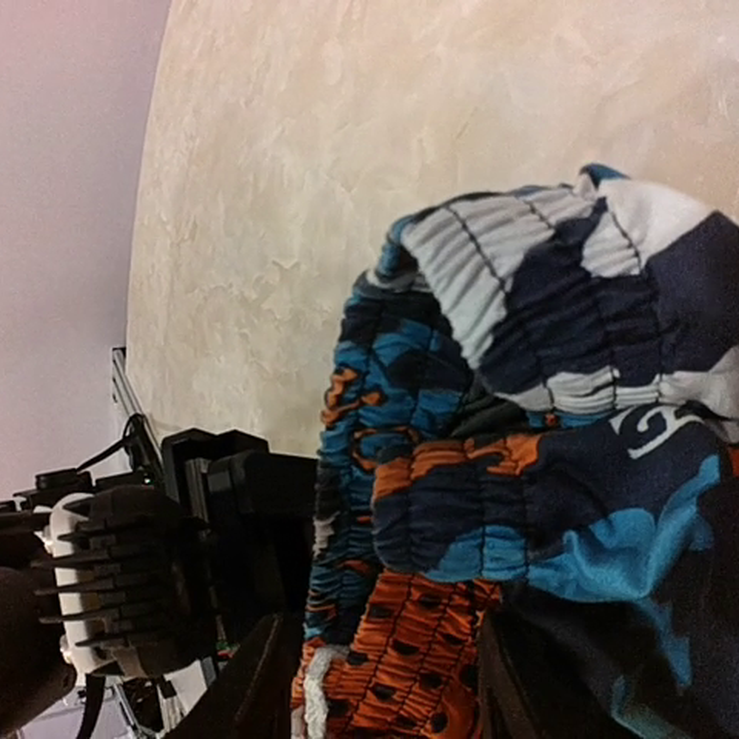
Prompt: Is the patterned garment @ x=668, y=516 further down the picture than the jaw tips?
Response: No.

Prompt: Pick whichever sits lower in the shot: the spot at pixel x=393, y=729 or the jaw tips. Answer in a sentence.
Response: In the shot, the spot at pixel x=393, y=729 appears lower than the jaw tips.

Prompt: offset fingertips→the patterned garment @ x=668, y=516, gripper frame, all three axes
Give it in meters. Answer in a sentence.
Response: My fingers reach the patterned garment once I move 0.040 meters to the right, 0.041 meters up and 0.013 meters back.

